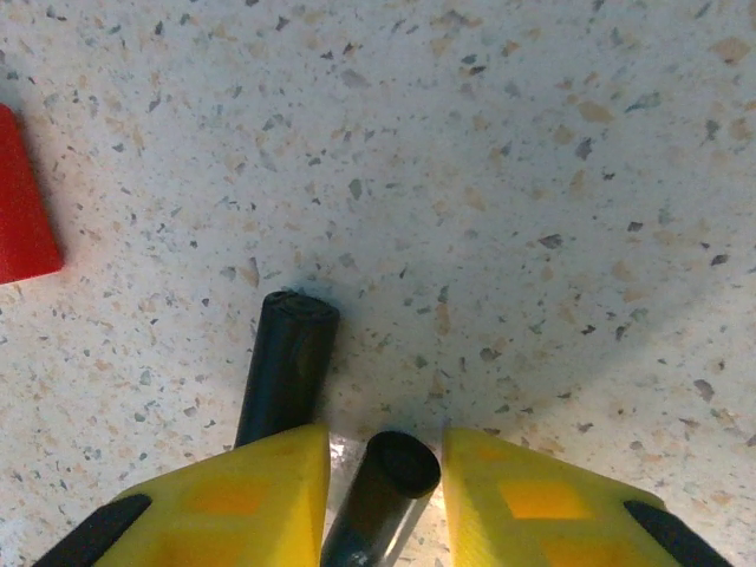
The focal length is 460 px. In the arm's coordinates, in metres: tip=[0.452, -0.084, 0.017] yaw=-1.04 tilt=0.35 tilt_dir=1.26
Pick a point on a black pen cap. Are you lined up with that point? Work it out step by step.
Black pen cap: at (376, 487)
Where the gripper would land: (384, 451)
Gap right in the image ≈ 0.000 m
Gap up in the image ≈ -0.004 m
Image right, in the arm's axes = (cos(yaw), sin(yaw)) = (cos(-1.04), sin(-1.04)) = (0.506, -0.862)
Image up, in the arm's axes = (-sin(yaw), cos(yaw)) = (0.862, 0.506)
Move = gap right × image right + gap up × image up = 0.000 × (0.506, -0.862) + (-0.004) × (0.862, 0.506) = (-0.003, -0.002) m
New position = tip + move = (0.452, -0.084) + (-0.003, -0.002) = (0.449, -0.086) m
Distance to move = √((-0.003)² + (-0.002)²) = 0.004 m
Lined up (within 0.02 m)? 0.004 < 0.02, so yes
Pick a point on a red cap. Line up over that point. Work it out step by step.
Red cap: at (21, 201)
Where the gripper would land: (384, 451)
Gap right in the image ≈ -0.082 m
Gap up in the image ≈ 0.050 m
Image right, in the arm's axes = (cos(yaw), sin(yaw)) = (cos(-1.04), sin(-1.04)) = (0.506, -0.862)
Image up, in the arm's axes = (-sin(yaw), cos(yaw)) = (0.862, 0.506)
Move = gap right × image right + gap up × image up = -0.082 × (0.506, -0.862) + 0.050 × (0.862, 0.506) = (0.002, 0.096) m
New position = tip + move = (0.452, -0.084) + (0.002, 0.096) = (0.454, 0.012) m
Distance to move = √(0.002² + 0.096²) = 0.096 m
Lined up to begin with (within 0.02 m)? 0.096 ≥ 0.02, so no
